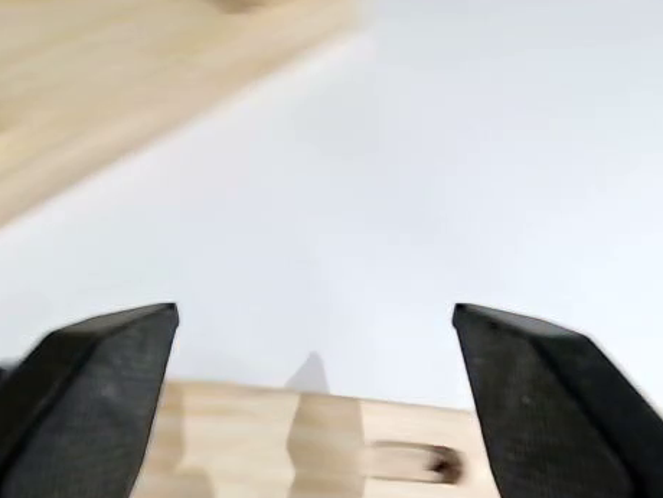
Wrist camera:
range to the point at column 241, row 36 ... 21.0 cm.
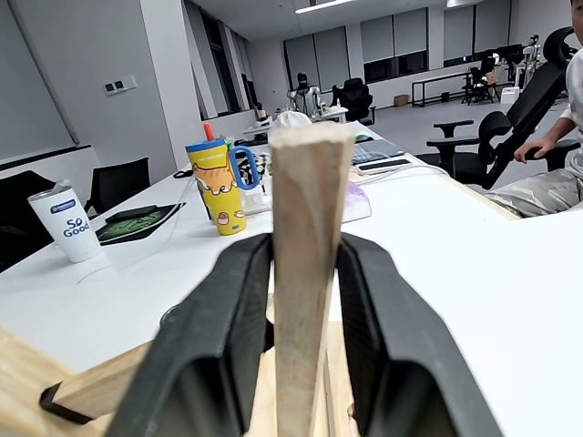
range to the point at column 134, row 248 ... 68.0 cm.
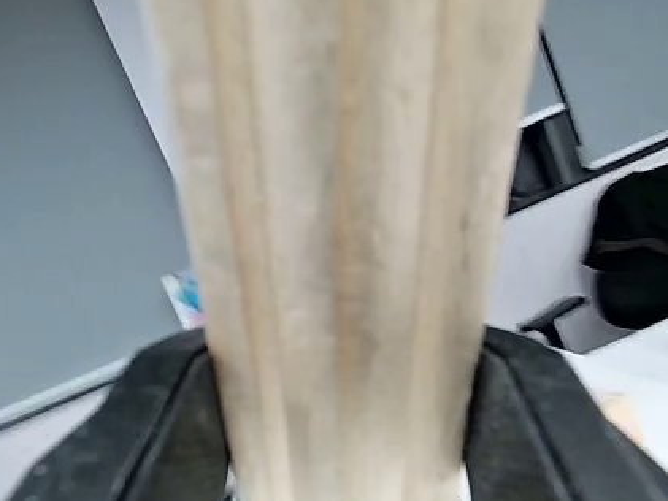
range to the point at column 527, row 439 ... 5.9 cm.
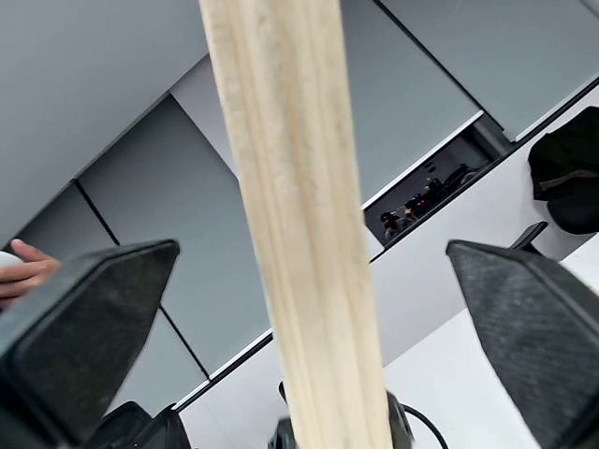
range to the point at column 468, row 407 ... 52.1 cm.
